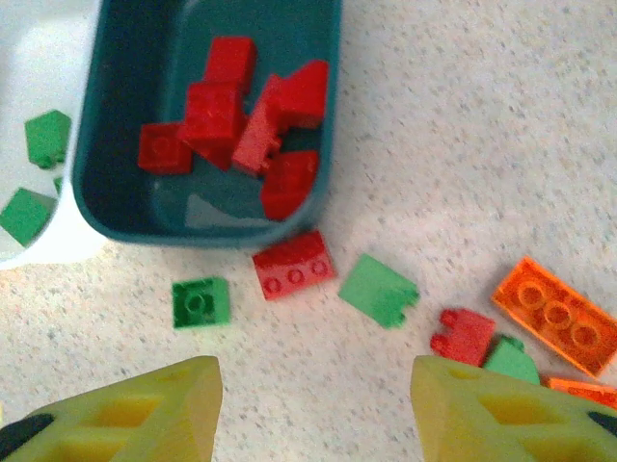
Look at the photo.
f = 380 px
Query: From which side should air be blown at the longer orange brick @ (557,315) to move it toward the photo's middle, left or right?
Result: right
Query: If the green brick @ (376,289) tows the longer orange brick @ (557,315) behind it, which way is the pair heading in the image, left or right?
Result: left
